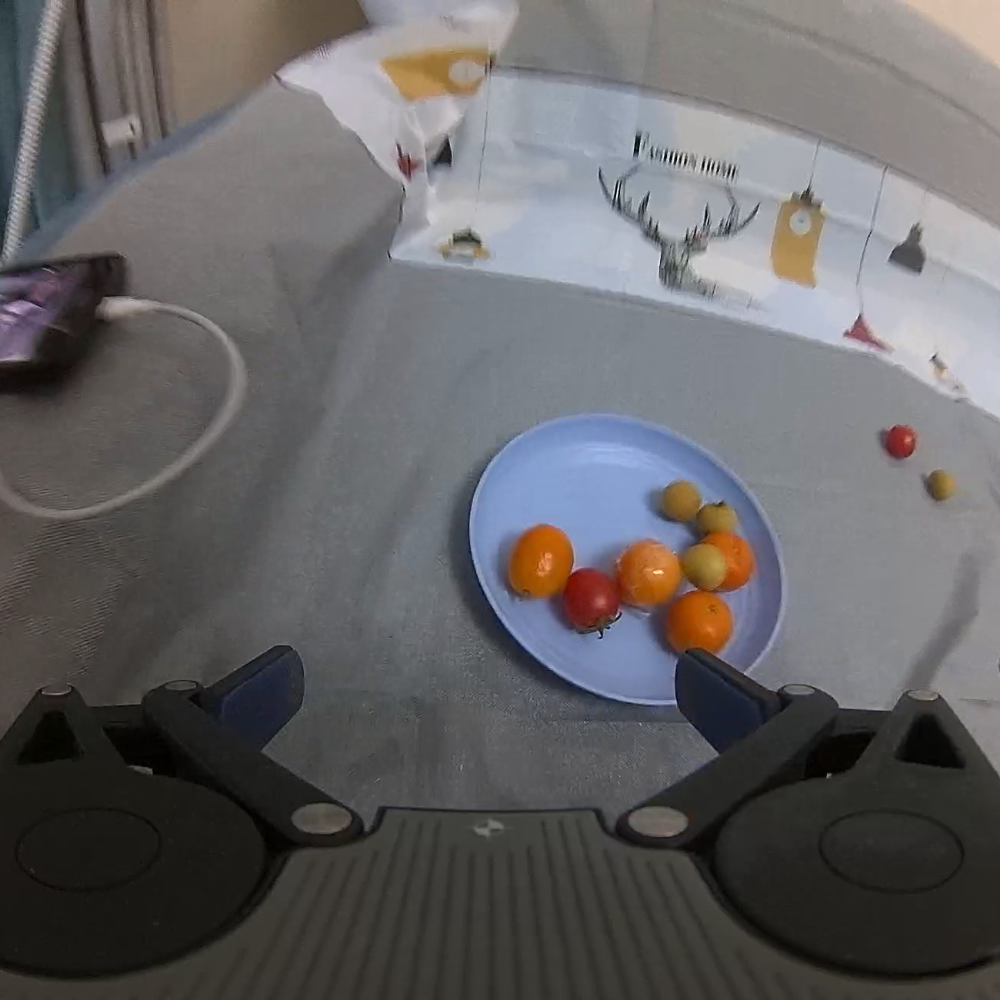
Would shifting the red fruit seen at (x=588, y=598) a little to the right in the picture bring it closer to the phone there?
no
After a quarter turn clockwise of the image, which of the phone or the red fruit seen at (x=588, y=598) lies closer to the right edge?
the phone
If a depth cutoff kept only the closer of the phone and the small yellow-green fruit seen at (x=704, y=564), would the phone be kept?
yes
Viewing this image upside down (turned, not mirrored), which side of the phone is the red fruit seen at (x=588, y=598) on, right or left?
left
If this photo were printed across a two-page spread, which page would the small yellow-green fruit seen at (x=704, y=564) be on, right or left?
right
